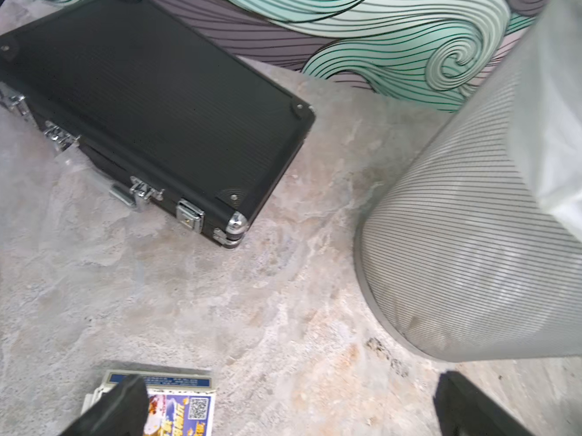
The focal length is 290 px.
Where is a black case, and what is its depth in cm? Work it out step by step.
Location: (149, 98)
Endpoints: (23, 25), (273, 190)
Span in pixels = √((273 - 23)² + (190 - 25)²) = 300 px
Real span ≈ 29.8 cm
Depth = focal length × real span / span in pixels = 290 × 29.8 / 300 = 28.8 cm
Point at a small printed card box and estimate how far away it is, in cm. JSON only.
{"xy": [177, 420], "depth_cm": 23.8}
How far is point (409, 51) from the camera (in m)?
0.525
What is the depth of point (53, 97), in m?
0.275
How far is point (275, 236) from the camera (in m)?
0.356
